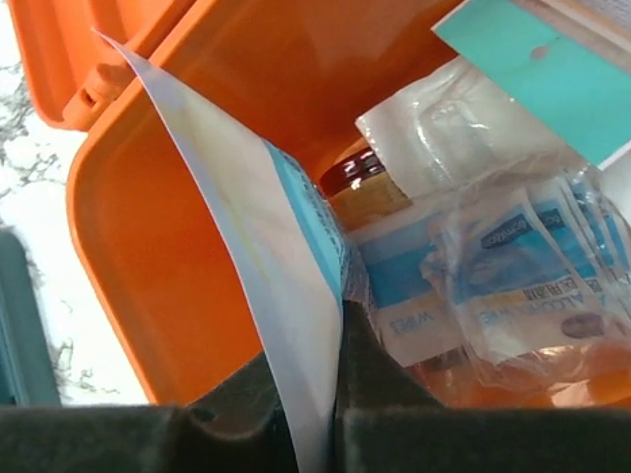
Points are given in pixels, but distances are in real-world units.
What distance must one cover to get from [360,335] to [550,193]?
0.212 ft

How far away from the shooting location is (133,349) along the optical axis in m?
0.135

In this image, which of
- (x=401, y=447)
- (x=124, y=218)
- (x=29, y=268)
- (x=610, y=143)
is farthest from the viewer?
(x=29, y=268)

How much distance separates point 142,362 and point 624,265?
12.6cm

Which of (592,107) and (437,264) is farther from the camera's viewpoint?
(437,264)

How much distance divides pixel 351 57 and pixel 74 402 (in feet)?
1.191

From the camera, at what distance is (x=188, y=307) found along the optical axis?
0.155 metres

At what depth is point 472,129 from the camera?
0.492 ft

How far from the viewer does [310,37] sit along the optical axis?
13.7 cm

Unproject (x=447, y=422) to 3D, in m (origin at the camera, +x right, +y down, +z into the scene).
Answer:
(0.008, 0.012, 0.033)

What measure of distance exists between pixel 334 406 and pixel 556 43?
103mm

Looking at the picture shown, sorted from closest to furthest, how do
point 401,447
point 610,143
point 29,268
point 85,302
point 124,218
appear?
point 401,447 < point 610,143 < point 124,218 < point 85,302 < point 29,268

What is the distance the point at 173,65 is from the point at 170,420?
10.6cm

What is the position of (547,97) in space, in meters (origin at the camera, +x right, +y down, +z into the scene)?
(0.055, -0.033, 0.122)

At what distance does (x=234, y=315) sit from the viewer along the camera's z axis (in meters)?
0.166

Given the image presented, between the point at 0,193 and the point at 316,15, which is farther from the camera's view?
the point at 0,193

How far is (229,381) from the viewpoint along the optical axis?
9.1 centimetres

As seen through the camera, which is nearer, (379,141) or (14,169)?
(379,141)

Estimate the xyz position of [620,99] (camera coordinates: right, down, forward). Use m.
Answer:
(0.068, -0.030, 0.113)

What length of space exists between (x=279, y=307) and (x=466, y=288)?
0.085 m

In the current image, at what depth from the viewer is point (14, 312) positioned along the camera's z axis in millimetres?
397

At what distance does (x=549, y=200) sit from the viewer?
13.4 cm

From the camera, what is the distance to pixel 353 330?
0.115 metres
